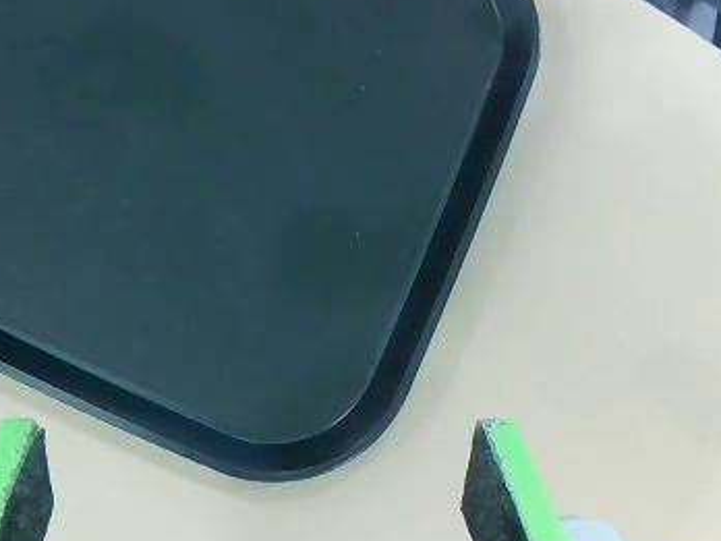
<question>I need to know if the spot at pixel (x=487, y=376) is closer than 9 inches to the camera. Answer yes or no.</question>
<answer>No</answer>
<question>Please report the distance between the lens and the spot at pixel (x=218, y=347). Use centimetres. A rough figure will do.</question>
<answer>About 31 centimetres</answer>
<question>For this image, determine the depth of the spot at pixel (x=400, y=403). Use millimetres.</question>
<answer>About 309 millimetres</answer>
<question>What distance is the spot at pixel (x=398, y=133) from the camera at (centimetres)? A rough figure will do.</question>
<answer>About 32 centimetres</answer>
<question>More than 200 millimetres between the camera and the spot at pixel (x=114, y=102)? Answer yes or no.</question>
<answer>Yes</answer>
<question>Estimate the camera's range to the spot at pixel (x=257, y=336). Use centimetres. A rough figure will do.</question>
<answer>About 31 centimetres</answer>
